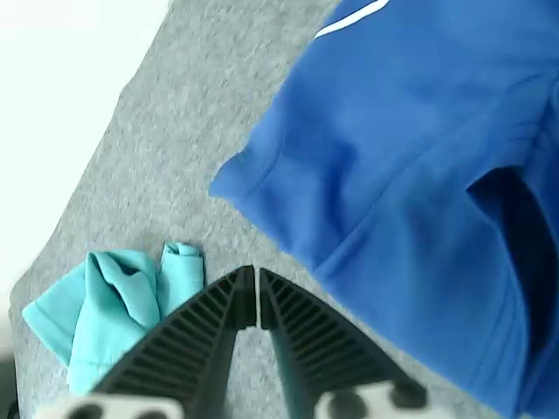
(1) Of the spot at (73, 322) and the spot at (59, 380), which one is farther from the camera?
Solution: the spot at (59, 380)
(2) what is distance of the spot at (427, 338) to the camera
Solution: 6.9 inches
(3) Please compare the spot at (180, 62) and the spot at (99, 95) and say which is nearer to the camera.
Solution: the spot at (180, 62)
